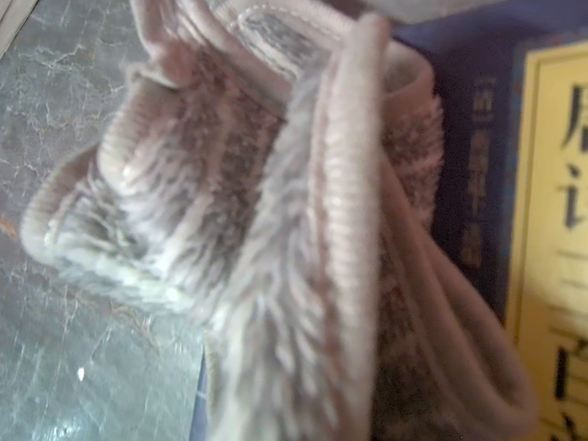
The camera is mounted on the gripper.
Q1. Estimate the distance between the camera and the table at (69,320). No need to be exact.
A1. Depth: 17 centimetres.

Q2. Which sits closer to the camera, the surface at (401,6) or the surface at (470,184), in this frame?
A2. The surface at (470,184) is closer.

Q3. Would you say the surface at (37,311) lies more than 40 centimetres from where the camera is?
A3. no

